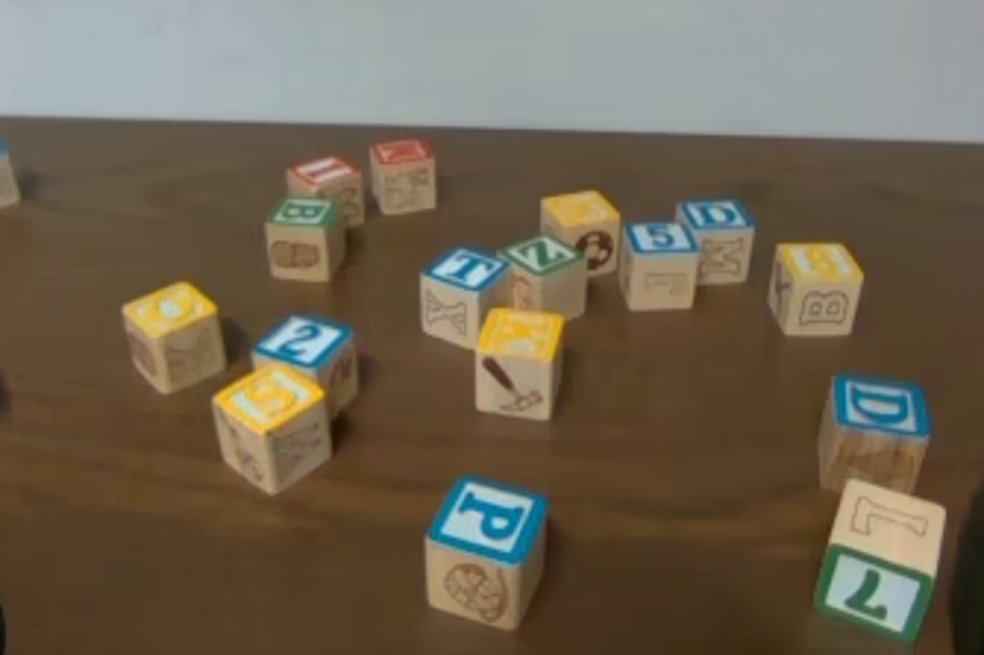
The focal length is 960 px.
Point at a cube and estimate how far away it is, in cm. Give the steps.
Pixel: (489, 527)
Opposite edges: (465, 615), (505, 485)
Apparent size = sqrt((505 - 465)^2 + (615 - 485)^2) = 136 px
Physical size: about 4.1 cm
Depth = focal length * physical size / apparent size = 960 * 4.1 / 136 = 28.9 cm
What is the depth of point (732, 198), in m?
0.535
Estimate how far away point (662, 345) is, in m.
0.417
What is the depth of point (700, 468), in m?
0.350
